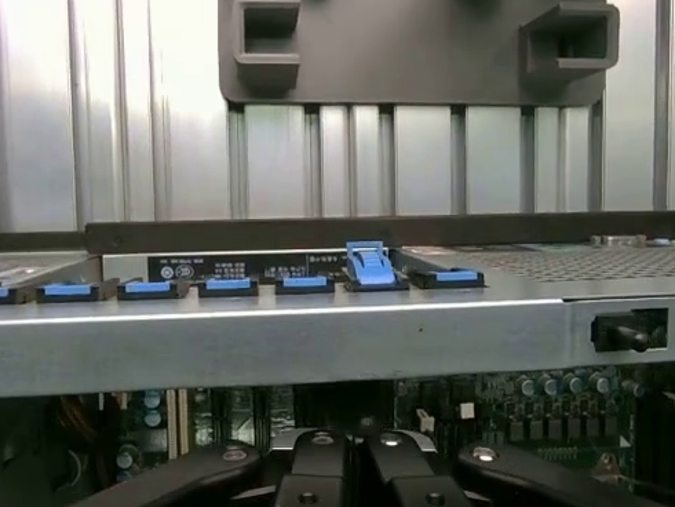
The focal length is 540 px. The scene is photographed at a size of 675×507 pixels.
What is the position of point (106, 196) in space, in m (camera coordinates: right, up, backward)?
(-0.120, 0.030, -0.275)

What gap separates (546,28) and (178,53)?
0.189 metres

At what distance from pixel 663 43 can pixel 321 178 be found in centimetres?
21.0

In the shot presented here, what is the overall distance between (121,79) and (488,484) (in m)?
0.257

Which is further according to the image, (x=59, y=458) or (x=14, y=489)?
(x=59, y=458)

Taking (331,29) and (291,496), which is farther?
(331,29)

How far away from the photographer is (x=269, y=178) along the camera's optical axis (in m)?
0.286

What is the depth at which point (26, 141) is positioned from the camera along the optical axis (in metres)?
0.268

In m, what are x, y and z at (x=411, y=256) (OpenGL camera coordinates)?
(0.032, -0.001, -0.242)

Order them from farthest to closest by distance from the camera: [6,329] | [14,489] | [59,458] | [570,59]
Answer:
1. [570,59]
2. [59,458]
3. [14,489]
4. [6,329]

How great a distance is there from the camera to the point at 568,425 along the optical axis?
0.292 meters

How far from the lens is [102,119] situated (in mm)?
272

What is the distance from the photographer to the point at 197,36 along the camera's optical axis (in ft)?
0.901

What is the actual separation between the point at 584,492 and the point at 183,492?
6.6 cm

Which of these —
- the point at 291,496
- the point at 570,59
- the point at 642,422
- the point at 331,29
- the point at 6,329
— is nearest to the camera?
the point at 291,496

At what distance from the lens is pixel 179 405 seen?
25.9cm

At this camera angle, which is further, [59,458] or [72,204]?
[72,204]

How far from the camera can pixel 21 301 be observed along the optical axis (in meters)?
0.135

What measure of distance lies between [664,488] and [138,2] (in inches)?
15.07

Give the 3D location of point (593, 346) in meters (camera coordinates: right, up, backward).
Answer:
(0.061, -0.022, -0.133)

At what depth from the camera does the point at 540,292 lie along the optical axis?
140 millimetres

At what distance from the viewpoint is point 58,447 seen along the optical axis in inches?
8.58

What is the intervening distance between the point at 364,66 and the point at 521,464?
0.750 feet
